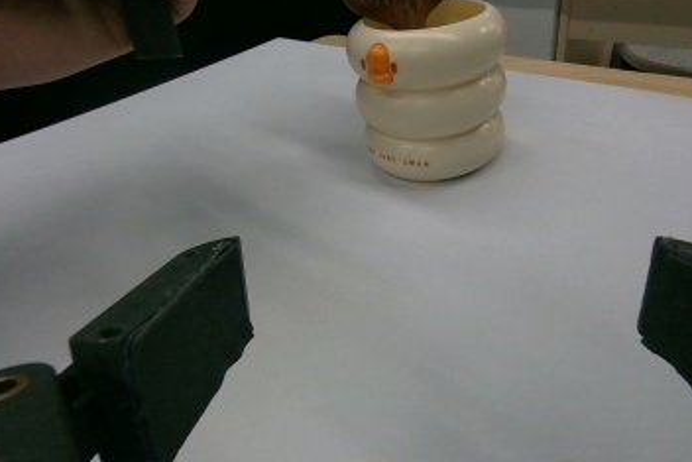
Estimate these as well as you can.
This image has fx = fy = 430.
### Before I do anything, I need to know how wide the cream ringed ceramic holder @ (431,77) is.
It measures about 9.5 cm.

